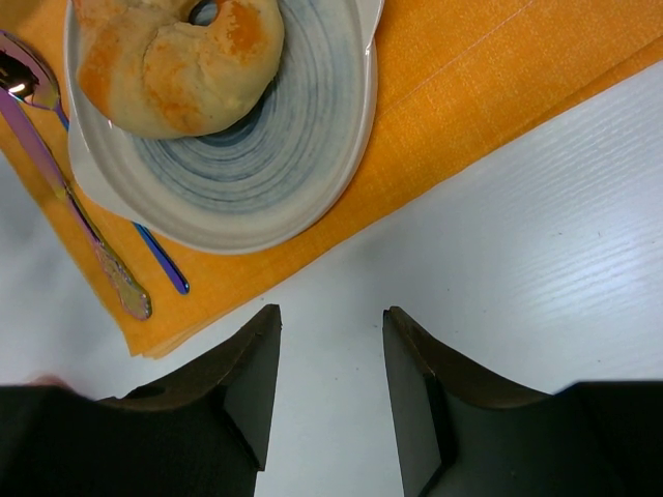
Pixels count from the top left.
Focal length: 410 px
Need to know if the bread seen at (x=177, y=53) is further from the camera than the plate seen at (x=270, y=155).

no

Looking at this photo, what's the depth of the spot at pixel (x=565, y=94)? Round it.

about 18 cm

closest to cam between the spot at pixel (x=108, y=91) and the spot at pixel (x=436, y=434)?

the spot at pixel (x=436, y=434)

